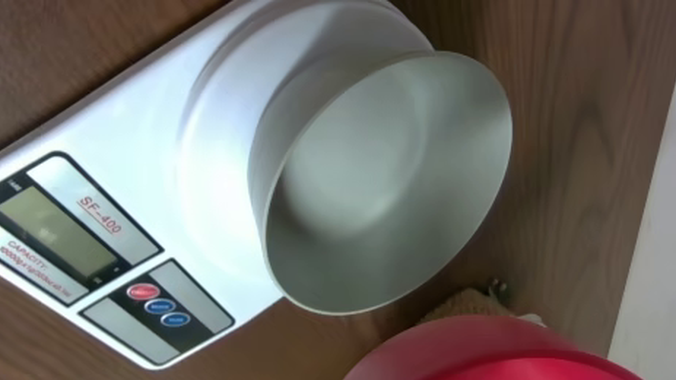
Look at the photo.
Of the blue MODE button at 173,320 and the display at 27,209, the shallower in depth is the display.
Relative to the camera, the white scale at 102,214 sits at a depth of 0.204 m.
